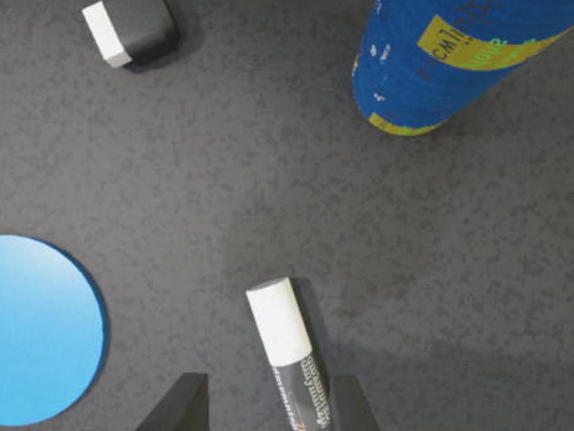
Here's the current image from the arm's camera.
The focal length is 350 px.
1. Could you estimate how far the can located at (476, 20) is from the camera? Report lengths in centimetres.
Roughly 8 centimetres.
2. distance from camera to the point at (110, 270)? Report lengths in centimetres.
Approximately 18 centimetres.
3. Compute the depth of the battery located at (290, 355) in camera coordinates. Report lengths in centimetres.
Roughly 15 centimetres from the viewpoint.
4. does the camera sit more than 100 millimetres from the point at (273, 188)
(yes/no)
Yes
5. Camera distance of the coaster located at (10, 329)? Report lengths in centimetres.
Somewhere near 18 centimetres.
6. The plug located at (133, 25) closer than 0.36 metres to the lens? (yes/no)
Yes
